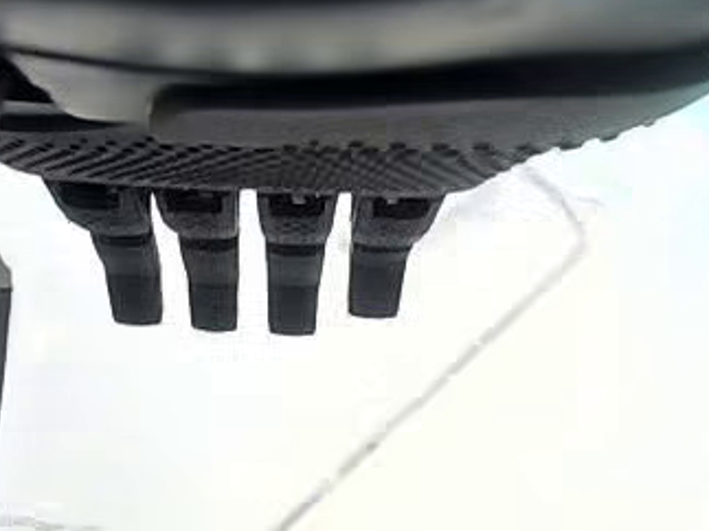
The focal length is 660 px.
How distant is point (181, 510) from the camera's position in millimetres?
522

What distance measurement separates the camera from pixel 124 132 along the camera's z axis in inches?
2.69

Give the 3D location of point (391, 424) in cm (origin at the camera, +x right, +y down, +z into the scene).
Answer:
(3.1, 14.0, 58.6)

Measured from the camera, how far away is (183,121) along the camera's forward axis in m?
0.061

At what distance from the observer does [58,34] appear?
49 millimetres

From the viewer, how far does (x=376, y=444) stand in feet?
1.888

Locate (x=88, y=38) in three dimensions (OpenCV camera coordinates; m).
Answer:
(-0.021, -0.018, 0.050)

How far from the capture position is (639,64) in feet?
0.202

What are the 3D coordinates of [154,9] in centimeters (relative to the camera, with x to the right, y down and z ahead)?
(-1.5, -1.9, 4.8)

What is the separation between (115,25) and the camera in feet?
0.162

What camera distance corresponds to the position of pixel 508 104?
0.062 metres

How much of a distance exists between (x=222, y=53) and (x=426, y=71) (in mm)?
17

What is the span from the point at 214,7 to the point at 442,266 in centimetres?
58.1

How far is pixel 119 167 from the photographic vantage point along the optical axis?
78 mm
